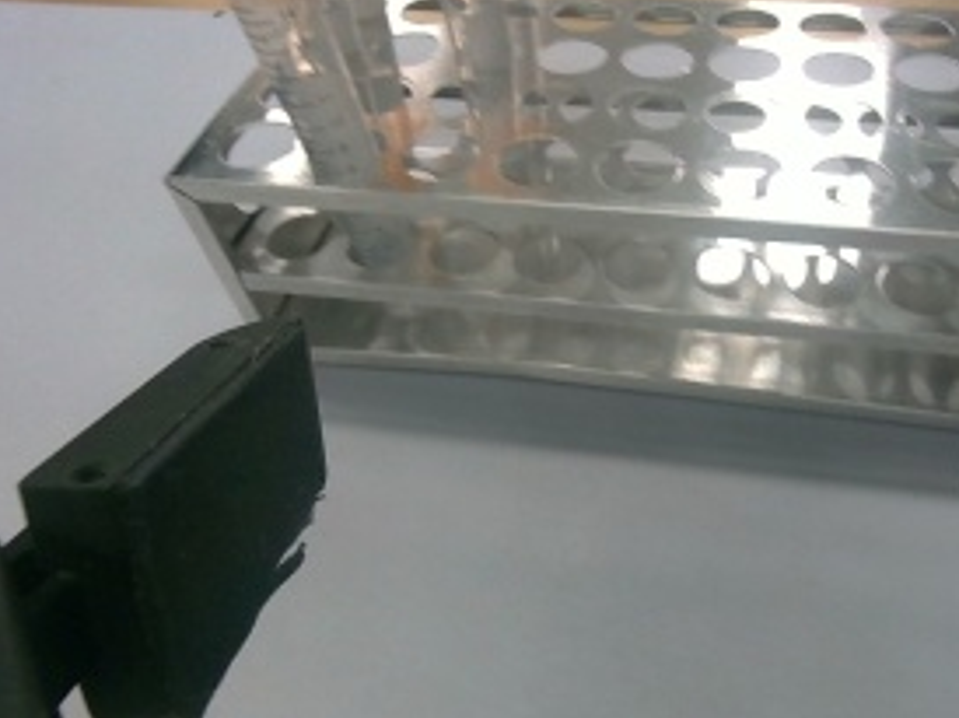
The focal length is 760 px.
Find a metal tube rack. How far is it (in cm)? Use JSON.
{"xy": [799, 180], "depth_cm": 16.8}
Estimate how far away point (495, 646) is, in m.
0.18
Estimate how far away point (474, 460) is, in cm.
21.2
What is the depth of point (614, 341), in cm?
20.2
